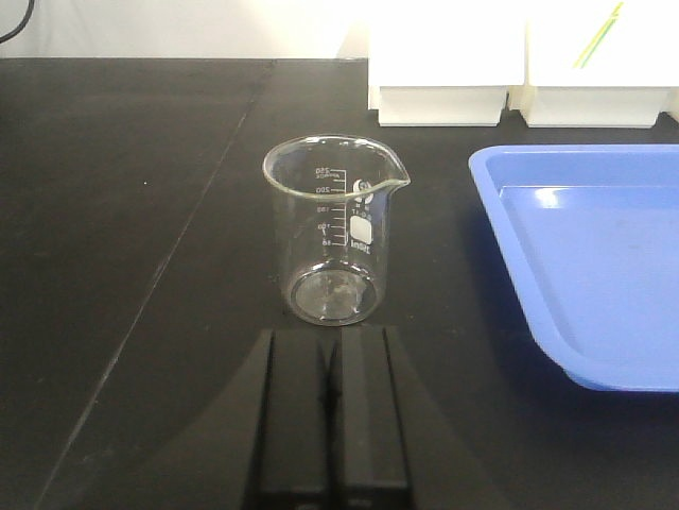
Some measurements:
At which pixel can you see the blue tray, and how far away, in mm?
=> x=594, y=256, 366 millimetres
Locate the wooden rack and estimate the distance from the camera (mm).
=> The camera can't see the wooden rack from here.
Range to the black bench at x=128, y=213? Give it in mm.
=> From the lens, the black bench at x=128, y=213 is about 440 millimetres away.
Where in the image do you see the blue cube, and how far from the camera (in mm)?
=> I can't see the blue cube here.
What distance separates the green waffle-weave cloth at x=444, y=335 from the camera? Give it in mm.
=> I can't see the green waffle-weave cloth here.
